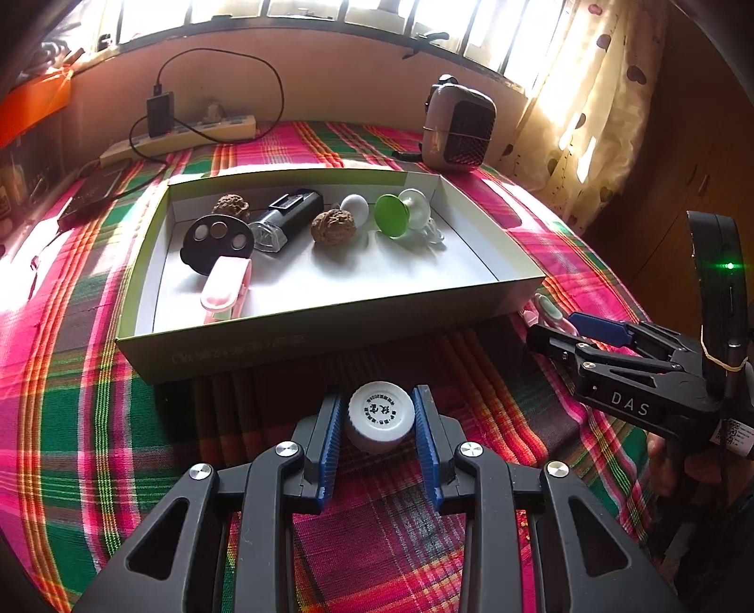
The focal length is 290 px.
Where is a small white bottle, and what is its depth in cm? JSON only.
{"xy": [380, 418], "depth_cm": 10.8}
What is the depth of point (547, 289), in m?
0.233
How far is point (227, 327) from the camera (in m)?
0.099
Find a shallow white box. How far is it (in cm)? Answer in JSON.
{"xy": [330, 325], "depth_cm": 12.3}
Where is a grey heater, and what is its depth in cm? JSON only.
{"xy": [457, 127], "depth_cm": 31.5}
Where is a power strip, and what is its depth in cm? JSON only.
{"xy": [184, 134], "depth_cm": 28.1}
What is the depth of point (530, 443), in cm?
13.1
